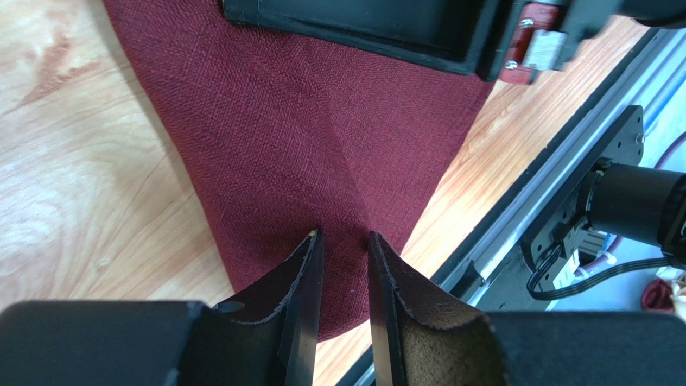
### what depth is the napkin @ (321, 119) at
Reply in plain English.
In this image, the depth of the napkin @ (321, 119) is roughly 15.3 centimetres.

